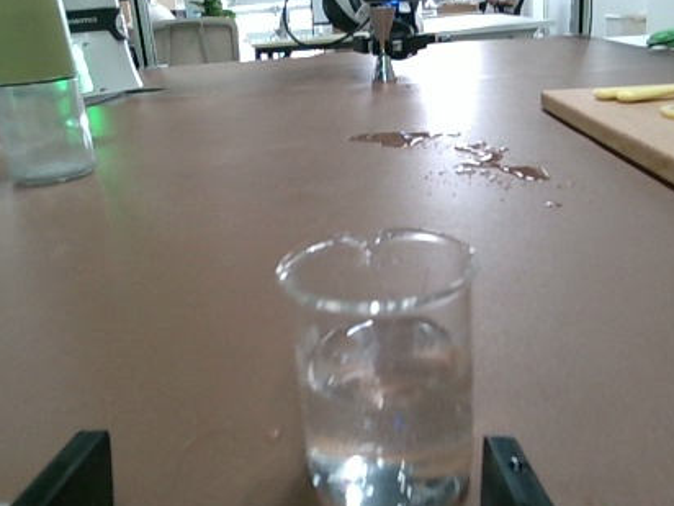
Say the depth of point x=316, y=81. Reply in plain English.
The distance between the lens and point x=316, y=81 is 107.0 centimetres.

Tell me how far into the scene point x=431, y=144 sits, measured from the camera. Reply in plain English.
From the viewpoint of this photo, point x=431, y=144 is 54.7 centimetres away.

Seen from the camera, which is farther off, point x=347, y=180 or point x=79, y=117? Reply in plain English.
Of point x=347, y=180 and point x=79, y=117, the more remote from the camera is point x=79, y=117.

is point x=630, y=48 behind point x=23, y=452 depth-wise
Yes

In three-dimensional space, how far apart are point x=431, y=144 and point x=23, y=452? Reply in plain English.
The distance separating point x=431, y=144 and point x=23, y=452 is roughly 42.3 centimetres.

